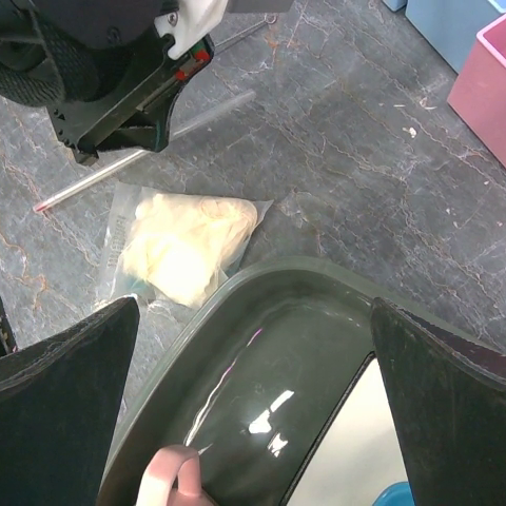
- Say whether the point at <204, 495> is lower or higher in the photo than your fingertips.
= lower
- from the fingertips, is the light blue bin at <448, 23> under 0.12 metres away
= no
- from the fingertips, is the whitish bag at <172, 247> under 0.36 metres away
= yes
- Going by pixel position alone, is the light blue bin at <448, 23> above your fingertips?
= yes
